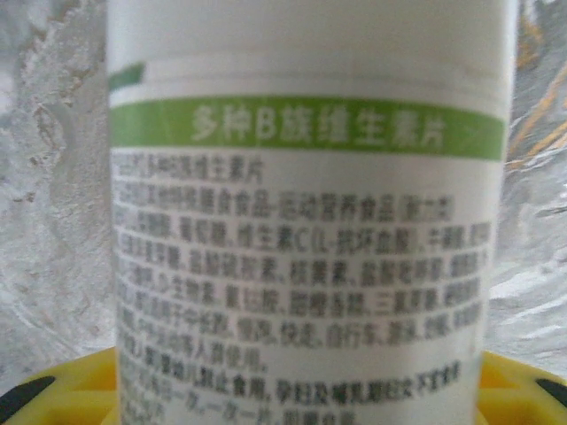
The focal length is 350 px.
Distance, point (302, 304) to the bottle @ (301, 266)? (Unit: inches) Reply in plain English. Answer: The straight-line distance between point (302, 304) and the bottle @ (301, 266) is 0.2 in.
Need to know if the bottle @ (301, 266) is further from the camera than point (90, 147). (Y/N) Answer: N
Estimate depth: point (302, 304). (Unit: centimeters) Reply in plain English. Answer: Point (302, 304) appears at a camera distance of 4.3 cm.
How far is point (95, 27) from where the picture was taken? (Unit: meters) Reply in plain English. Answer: From where the picture was taken, point (95, 27) is about 0.118 m away.
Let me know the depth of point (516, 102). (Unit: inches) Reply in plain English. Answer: From where the picture was taken, point (516, 102) is about 3.4 in away.
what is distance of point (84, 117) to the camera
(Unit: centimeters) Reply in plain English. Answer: From where the picture was taken, point (84, 117) is about 14.5 cm away.
